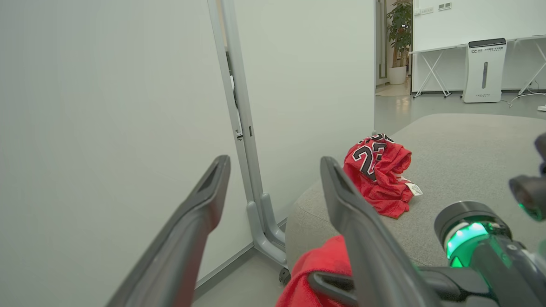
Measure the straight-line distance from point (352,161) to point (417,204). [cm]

15.2 cm

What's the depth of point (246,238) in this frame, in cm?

81.5 cm

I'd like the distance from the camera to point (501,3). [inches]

100.3 in

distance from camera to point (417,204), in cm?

46.4 cm

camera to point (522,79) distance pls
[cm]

268.5 cm

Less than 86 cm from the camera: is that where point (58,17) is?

Yes

